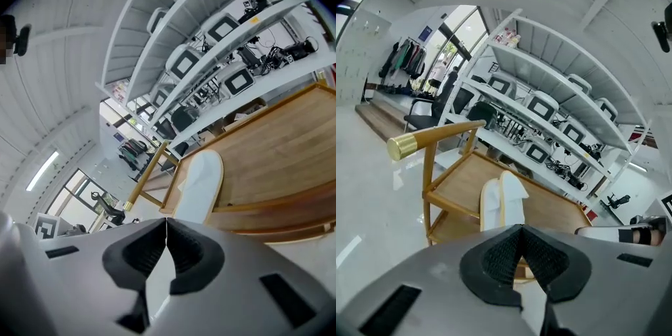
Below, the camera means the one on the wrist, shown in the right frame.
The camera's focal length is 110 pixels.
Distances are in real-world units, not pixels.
Tell me how far it is between pixel <466, 94> and pixel <514, 129>.
Around 387.6 cm
What's the z-distance of pixel <466, 94> from the camera?
Around 125.0 cm
Pixel <514, 129> is further than pixel <532, 138> by how much?
Around 381.1 cm
Distance of pixel <507, 216> from the lens?
Around 20.0 cm
Are the camera and pixel <579, 118> less than 240 cm apart?
Yes
What's the depth of pixel <527, 104> in this frame?
Around 89.3 cm
